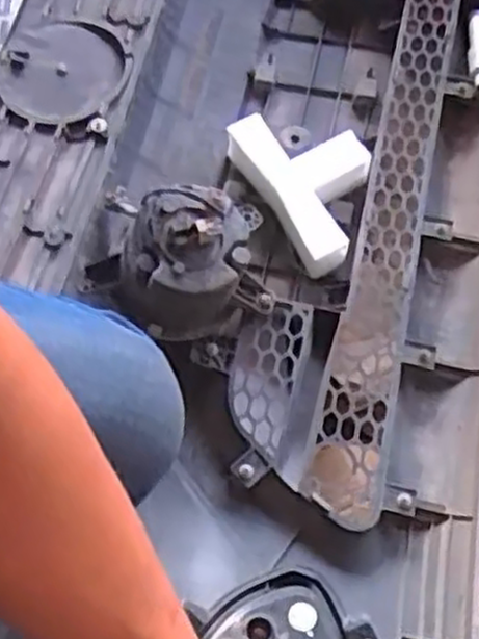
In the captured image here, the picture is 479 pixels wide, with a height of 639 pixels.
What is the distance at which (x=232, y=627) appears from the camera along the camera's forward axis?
1.870 ft

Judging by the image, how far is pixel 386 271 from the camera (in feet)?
2.70

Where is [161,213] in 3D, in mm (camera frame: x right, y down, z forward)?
(-68, -92, 710)

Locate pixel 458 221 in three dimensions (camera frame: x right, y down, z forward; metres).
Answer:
(0.223, -0.100, 0.844)

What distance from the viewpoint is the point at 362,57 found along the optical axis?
963 mm

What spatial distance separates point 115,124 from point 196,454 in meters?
0.35

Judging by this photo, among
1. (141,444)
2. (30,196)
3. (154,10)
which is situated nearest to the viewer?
(141,444)

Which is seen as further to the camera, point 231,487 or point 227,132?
point 227,132

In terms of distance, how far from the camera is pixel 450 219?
0.84 meters

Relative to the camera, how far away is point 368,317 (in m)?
0.82

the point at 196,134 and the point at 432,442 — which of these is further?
the point at 196,134

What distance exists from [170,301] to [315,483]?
201 mm

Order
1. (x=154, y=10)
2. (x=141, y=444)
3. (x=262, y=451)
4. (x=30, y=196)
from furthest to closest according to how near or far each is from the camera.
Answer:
(x=154, y=10), (x=30, y=196), (x=262, y=451), (x=141, y=444)

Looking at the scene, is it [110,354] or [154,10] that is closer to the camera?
[110,354]

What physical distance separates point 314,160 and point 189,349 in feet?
0.79

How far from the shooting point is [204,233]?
2.261ft

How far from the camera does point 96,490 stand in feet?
1.19

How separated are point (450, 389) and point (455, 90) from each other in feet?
1.14

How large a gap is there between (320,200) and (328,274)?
0.247 feet

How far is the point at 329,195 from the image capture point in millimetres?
843

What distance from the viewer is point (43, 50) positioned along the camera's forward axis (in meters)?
0.90

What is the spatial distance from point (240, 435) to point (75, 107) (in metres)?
0.39

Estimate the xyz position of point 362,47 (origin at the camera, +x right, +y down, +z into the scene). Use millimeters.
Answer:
(142, -317, 964)
